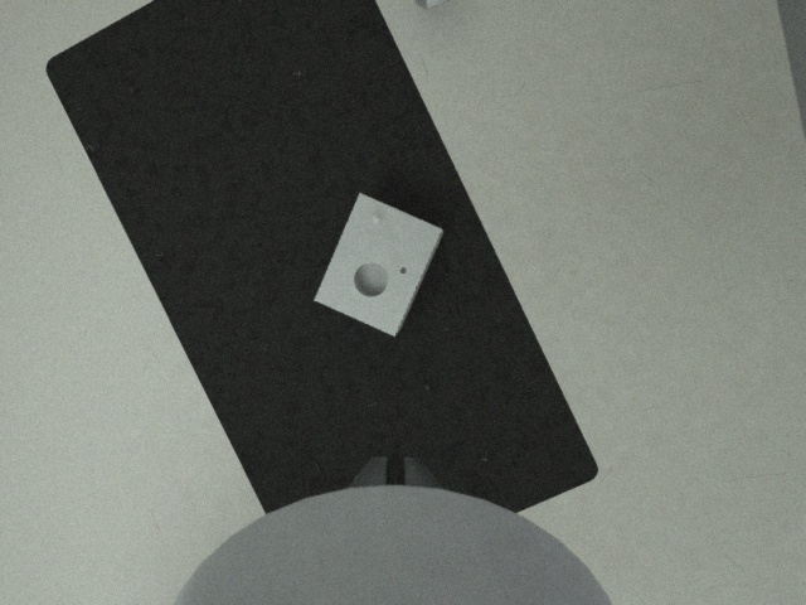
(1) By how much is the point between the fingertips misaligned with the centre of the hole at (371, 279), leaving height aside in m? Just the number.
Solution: 0.055
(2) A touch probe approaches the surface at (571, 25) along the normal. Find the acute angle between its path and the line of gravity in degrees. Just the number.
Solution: 0
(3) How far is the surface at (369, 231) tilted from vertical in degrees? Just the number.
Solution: 90
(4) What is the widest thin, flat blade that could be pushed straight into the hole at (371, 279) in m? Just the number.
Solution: 0.022
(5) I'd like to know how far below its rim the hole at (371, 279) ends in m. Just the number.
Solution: 0.016
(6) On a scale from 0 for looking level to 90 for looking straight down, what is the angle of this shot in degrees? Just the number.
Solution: 84
